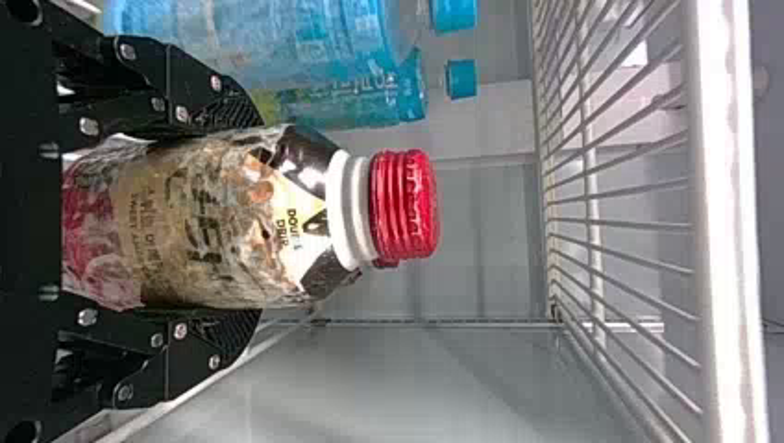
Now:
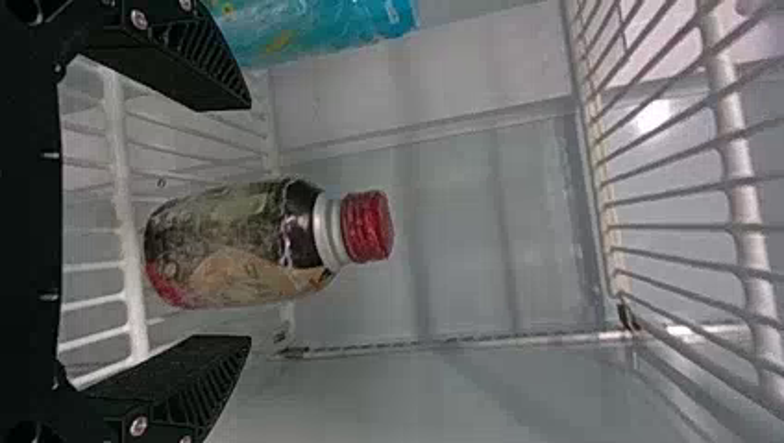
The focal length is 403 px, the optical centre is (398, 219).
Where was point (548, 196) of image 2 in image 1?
[513, 220]
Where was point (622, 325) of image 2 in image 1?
[551, 319]
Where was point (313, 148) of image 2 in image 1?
hidden
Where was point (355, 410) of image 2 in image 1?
[368, 360]
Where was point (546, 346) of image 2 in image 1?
[498, 328]
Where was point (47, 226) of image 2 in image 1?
on the gripper
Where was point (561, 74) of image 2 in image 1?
[528, 133]
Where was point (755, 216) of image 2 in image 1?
[600, 264]
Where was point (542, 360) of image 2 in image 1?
[493, 337]
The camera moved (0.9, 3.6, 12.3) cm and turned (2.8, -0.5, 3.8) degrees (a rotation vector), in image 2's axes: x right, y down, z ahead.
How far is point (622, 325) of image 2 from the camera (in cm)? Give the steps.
Same point in image 1: (551, 319)
Lens distortion: small
Without the rotation = (551, 319) rotated by (-2.8, 0.5, -3.8) degrees = (564, 330)
Shift in x = 564 − 622 = -58 px
Pixels from centre = 564 − 398 = 166 px
Depth = (focal length × move right − pixels from centre × move ahead) ÷ shift = (403 × 0.9 − 166 × 12.3) ÷ (-58) = (362.7 − 2041.8) ÷ (-58) = -1679.1 ÷ (-58) = 28.9 cm
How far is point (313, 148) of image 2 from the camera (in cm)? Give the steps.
Same point in image 1: hidden, so can't triangulate
Depth by eye ≈ 38.3 cm
